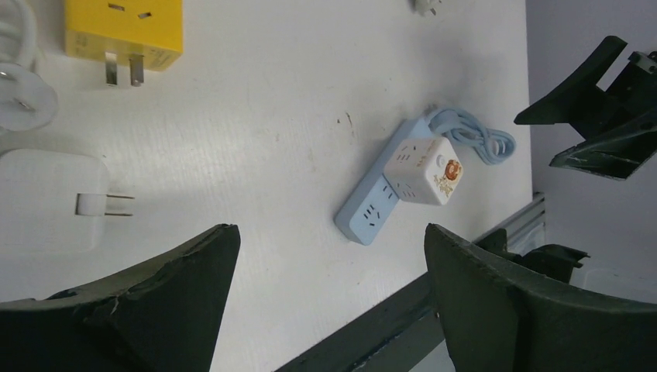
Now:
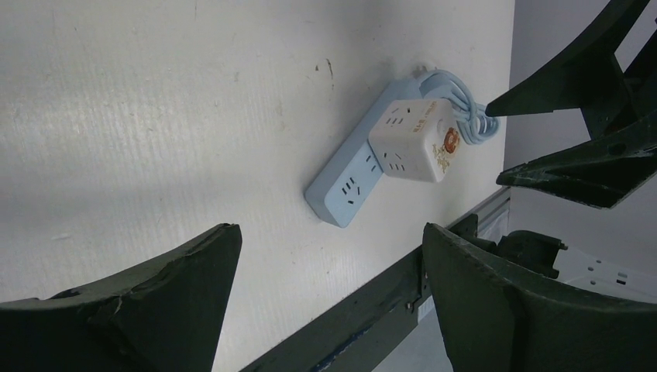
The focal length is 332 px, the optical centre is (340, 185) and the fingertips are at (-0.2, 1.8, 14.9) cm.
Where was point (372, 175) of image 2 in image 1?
[389, 201]
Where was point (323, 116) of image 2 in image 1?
[346, 157]
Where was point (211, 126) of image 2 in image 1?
[260, 174]
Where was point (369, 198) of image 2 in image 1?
[389, 220]
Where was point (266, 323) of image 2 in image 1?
[308, 324]
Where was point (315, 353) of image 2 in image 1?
[352, 353]
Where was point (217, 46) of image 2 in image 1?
[263, 118]
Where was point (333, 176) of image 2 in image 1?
[356, 204]
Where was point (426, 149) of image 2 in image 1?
[428, 179]
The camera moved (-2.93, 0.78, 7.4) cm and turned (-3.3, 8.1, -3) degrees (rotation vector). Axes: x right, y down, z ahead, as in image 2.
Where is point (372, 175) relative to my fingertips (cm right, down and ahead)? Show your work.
In image 1: (389, 201)
Lens distortion: small
Corrected for the turn = (389, 201) rotated by (3.3, -8.1, 3) degrees = (341, 183)
Parallax in x = 341 - 372 = -31 px
Pixels from centre = 341 - 340 = 1 px
Depth = (focal length · move right - pixels from centre · move ahead) / parallax = (332 · (-2.93) - 1 · 7.4) / (-31) = (-972.76 - 7.4) / (-31) = -980.16 / (-31) = 31.6 cm
Right of the camera = (x - centre x) · depth / focal length = (372 - 340) · 31.6 / 332 = 3.0 cm
Down from the camera = (y - centre y) · depth / focal length = (175 - 185) · 31.6 / 332 = -1.0 cm
Offset = (right, down, depth) - fingertips = (3.0, -1.0, 31.6) - (-0.2, 1.8, 14.9) = (3.2, -2.8, 16.7) cm
Between the fingers? no
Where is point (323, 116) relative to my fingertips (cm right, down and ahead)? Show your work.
In image 1: (346, 157)
Lens distortion: small
Corrected for the turn = (346, 157) rotated by (3.3, -8.1, 3) degrees = (301, 136)
Parallax in x = 301 - 323 = -22 px
Pixels from centre = 301 - 340 = -39 px
Depth = (focal length · move right - pixels from centre · move ahead) / parallax = (332 · (-2.93) - (-39) · 7.4) / (-22) = (-972.76 - (-288.6)) / (-22) = -684.16 / (-22) = 31.1 cm
Right of the camera = (x - centre x) · depth / focal length = (323 - 340) · 31.1 / 332 = -1.6 cm
Down from the camera = (y - centre y) · depth / focal length = (116 - 185) · 31.1 / 332 = -6.5 cm
Offset = (right, down, depth) - fingertips = (-1.6, -6.5, 31.1) - (-0.2, 1.8, 14.9) = (-1.4, -8.3, 16.2) cm
Between the fingers? no
